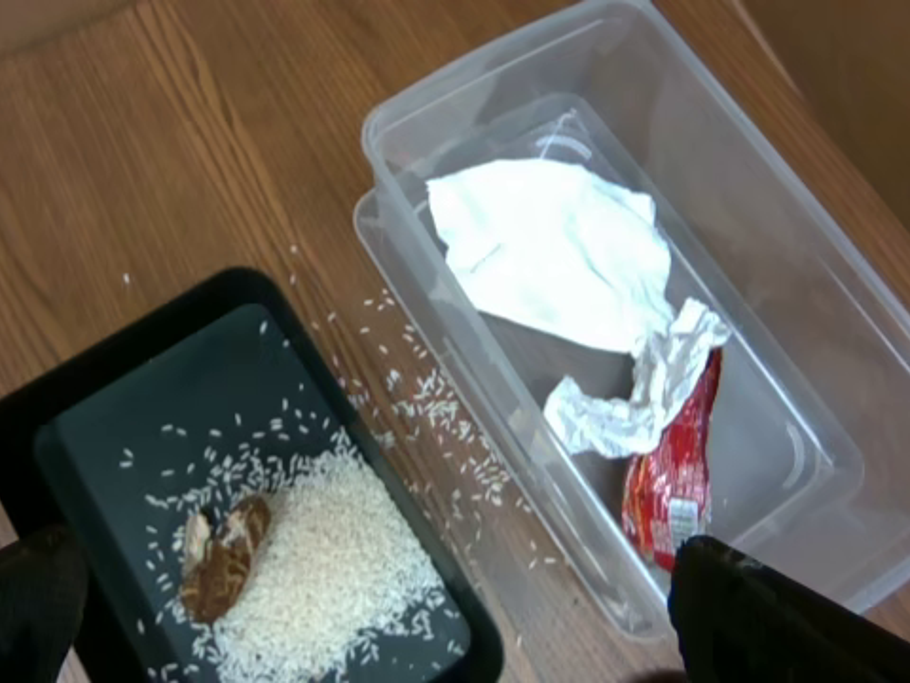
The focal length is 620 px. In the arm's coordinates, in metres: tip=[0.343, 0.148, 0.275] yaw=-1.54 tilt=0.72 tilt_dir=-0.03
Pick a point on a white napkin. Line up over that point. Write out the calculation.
White napkin: at (558, 255)
Spot straight below the gripper: (350, 523)
Gap right in the image ≈ 0.127 m
Gap up in the image ≈ 0.165 m
Image right, in the arm's axes = (cos(yaw), sin(yaw)) = (cos(-1.54), sin(-1.54)) = (0.031, -1.000)
Image up, in the arm's axes = (-sin(yaw), cos(yaw)) = (1.000, 0.031)
Move = gap right × image right + gap up × image up = 0.127 × (0.031, -1.000) + 0.165 × (1.000, 0.031) = (0.169, -0.122) m
New position = tip + move = (0.343, 0.148) + (0.169, -0.122) = (0.512, 0.026) m
Distance to move = √(0.169² + (-0.122)²) = 0.208 m
Lined up already (within 0.02 m)? 0.208 ≥ 0.02, so no
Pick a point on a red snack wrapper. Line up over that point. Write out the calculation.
Red snack wrapper: at (668, 513)
Spot straight below the gripper: (350, 523)
Gap right in the image ≈ 0.177 m
Gap up in the image ≈ 0.008 m
Image right, in the arm's axes = (cos(yaw), sin(yaw)) = (cos(-1.54), sin(-1.54)) = (0.031, -1.000)
Image up, in the arm's axes = (-sin(yaw), cos(yaw)) = (1.000, 0.031)
Move = gap right × image right + gap up × image up = 0.177 × (0.031, -1.000) + 0.008 × (1.000, 0.031) = (0.013, -0.177) m
New position = tip + move = (0.343, 0.148) + (0.013, -0.177) = (0.356, -0.029) m
Distance to move = √(0.013² + (-0.177)²) = 0.177 m
Lined up already (within 0.02 m)? 0.177 ≥ 0.02, so no
